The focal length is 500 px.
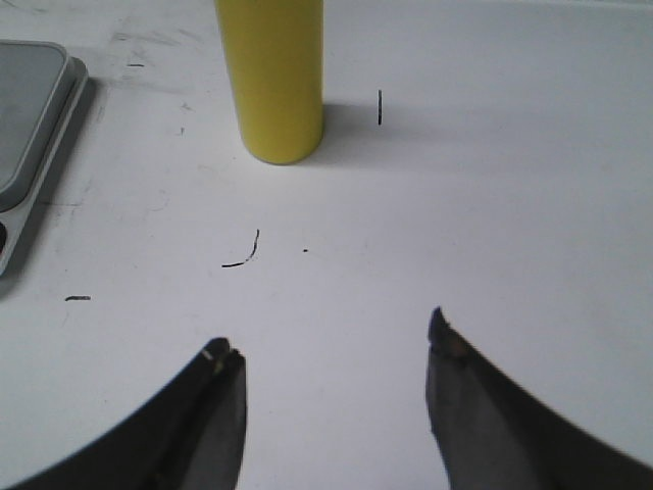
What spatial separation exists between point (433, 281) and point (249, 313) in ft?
0.40

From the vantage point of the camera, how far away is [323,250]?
13.48 inches

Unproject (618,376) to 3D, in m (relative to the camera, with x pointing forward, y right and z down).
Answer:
(0.300, 0.175, 0.085)

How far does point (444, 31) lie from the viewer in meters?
0.46

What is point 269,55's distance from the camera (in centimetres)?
28.9

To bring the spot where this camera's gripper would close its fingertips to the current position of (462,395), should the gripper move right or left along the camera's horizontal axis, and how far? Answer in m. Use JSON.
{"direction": "right", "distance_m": 0.022}

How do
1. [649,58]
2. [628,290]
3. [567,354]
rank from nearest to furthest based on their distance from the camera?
[567,354] < [628,290] < [649,58]

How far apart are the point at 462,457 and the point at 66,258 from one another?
0.32 m

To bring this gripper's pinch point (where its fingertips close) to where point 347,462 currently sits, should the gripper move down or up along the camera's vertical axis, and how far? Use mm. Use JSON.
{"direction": "down", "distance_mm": 93}

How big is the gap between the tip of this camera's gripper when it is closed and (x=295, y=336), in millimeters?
199

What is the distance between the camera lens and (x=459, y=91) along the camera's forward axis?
1.379 ft

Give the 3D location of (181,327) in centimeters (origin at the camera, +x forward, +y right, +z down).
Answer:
(31.4, -8.8, 5.8)

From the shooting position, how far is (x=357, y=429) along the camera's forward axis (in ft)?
0.93

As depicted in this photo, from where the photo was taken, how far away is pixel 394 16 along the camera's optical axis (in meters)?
0.47

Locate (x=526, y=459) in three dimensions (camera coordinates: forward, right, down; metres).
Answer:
(0.066, 0.026, 0.029)

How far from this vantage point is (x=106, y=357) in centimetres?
30.3

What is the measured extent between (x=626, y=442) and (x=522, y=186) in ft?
0.58

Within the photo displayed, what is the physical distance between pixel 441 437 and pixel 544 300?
24.9 cm

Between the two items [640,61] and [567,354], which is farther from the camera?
[640,61]

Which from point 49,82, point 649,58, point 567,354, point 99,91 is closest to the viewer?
point 567,354

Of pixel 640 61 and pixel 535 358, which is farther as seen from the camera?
pixel 640 61

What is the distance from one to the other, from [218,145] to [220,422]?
12.48 inches

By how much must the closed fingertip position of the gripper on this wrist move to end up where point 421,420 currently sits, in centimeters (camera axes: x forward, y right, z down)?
(17.1, 5.3, 7.4)

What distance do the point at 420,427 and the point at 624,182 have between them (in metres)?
0.24

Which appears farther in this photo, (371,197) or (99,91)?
(99,91)

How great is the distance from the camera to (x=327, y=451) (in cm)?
27.8

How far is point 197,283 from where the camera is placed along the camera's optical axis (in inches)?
12.96
